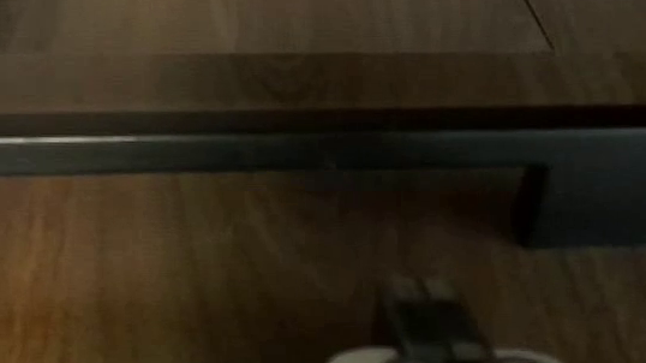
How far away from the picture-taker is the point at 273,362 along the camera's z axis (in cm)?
19.9

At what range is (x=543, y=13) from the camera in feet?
1.723

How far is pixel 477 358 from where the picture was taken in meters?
0.134

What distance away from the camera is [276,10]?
505 millimetres

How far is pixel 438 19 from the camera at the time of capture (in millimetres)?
510

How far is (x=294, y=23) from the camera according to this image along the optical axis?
49.6 centimetres

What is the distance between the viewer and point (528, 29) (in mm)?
509
